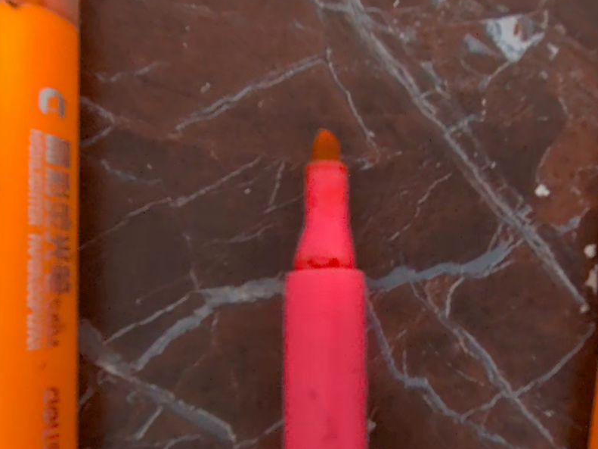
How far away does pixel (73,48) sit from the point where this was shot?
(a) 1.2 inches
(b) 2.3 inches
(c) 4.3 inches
(c)
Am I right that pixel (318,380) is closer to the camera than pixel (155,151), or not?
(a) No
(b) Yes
(b)
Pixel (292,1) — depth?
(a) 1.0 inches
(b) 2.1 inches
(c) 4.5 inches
(c)
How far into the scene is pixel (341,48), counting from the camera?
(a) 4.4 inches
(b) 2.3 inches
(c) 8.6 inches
(a)
